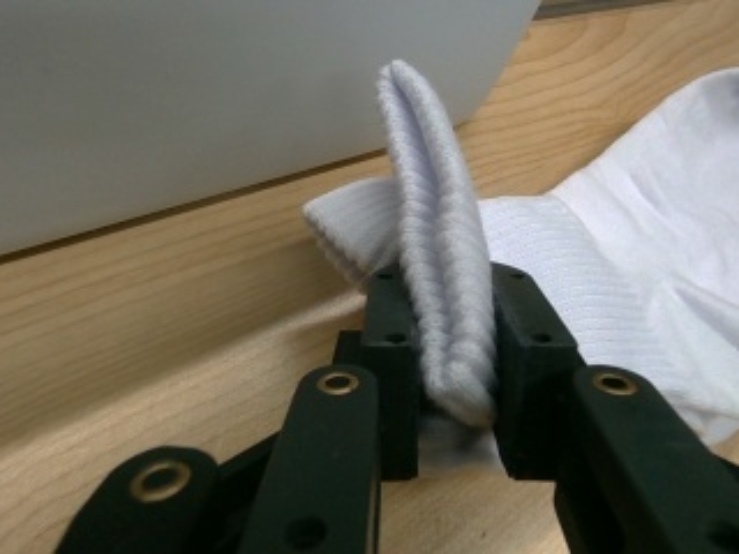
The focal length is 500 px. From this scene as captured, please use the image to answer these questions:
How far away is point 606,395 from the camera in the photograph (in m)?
0.066

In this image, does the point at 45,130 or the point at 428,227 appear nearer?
the point at 428,227

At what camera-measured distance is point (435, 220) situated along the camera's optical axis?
0.352 feet

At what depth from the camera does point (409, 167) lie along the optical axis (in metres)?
0.119

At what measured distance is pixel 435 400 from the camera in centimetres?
8.5

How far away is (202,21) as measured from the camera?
0.147 metres

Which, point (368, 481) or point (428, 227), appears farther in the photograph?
point (428, 227)

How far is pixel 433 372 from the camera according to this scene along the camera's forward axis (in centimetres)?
8.5

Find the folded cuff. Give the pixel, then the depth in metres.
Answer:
(439, 248), 0.098 metres

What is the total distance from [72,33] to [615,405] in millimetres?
149

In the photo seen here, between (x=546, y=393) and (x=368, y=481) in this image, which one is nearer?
(x=368, y=481)

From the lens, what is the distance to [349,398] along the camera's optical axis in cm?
6.8

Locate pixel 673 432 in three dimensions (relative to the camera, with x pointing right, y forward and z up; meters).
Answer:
(0.037, 0.059, -0.019)

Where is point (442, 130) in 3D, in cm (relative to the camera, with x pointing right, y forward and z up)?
(1.8, 12.0, 3.5)

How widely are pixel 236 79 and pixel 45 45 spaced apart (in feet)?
0.179

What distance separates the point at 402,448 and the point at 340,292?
0.437 ft

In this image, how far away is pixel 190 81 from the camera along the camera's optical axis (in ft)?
0.527

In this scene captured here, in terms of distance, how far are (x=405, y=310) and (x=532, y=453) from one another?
0.032 m
